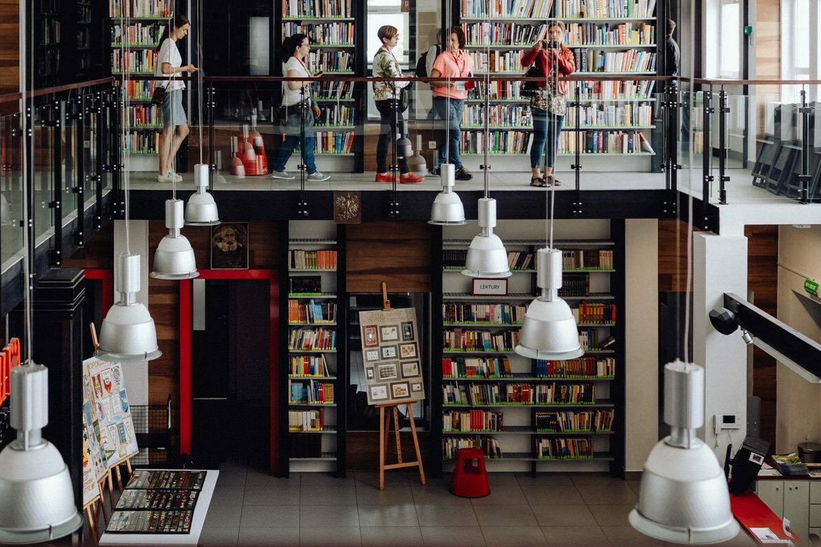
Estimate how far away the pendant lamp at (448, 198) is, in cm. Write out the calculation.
Edges: (453, 165), (441, 225)
True span: about 39.3 cm
Apparent span = sqrt((453 - 441)^2 + (225 - 165)^2) = 61 px
Focal length: about 1220 px
Distance from the camera = focal length * true span / apparent span = 1220 * 39.3 / 61 = 786.0 cm
